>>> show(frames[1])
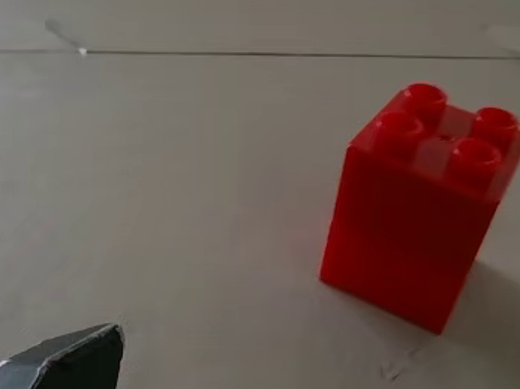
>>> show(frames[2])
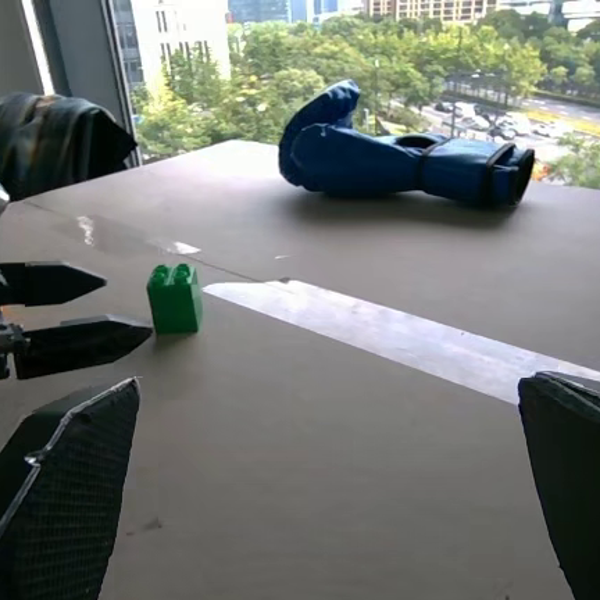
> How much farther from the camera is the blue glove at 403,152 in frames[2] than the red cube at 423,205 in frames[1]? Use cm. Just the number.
46.2
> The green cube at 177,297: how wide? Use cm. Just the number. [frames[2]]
3.6
